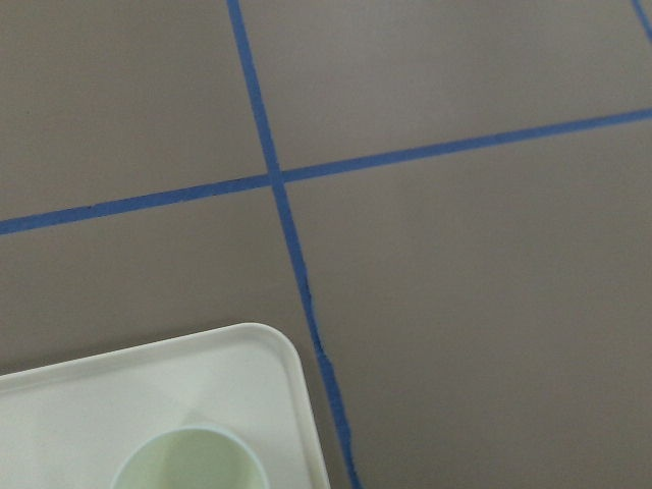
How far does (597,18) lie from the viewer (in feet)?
1.496

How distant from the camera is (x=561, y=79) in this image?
43.1 cm

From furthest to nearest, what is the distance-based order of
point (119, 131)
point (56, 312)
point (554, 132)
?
1. point (554, 132)
2. point (119, 131)
3. point (56, 312)

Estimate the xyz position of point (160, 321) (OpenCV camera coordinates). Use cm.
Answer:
(-11.4, 5.1, 32.6)

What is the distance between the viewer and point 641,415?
37.2cm

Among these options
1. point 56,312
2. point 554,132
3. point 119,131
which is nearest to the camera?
point 56,312

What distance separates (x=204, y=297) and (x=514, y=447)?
0.252m

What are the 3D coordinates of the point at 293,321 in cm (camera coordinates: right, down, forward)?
(-2.3, 5.3, 34.1)

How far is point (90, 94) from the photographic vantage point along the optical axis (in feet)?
1.152

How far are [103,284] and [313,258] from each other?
14.7cm

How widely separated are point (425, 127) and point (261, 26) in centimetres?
15.8

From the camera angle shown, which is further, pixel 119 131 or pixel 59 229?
pixel 119 131

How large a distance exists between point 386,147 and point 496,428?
9.10 inches

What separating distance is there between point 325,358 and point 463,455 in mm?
122

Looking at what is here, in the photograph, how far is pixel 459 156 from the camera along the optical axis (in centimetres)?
39.5

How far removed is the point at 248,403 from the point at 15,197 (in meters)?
0.215

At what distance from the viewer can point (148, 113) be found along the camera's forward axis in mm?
356

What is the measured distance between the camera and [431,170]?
387 mm

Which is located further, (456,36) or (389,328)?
(456,36)

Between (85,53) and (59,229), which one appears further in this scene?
(85,53)

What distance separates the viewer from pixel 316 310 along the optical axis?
0.346 m

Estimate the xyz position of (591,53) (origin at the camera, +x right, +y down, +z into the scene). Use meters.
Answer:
(0.250, -0.183, 0.444)

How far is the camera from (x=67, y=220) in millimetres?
329
